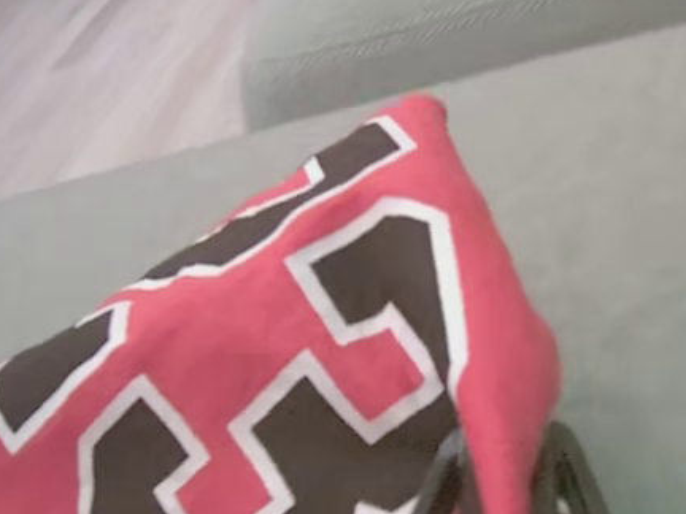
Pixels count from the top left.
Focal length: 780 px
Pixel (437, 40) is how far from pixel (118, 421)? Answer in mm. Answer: 372
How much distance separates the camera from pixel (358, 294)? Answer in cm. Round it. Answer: 12
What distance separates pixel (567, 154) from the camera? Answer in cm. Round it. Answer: 24
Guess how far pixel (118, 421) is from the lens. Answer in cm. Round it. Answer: 13
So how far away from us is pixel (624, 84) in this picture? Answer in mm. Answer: 261
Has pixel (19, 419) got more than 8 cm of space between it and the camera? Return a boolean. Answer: true
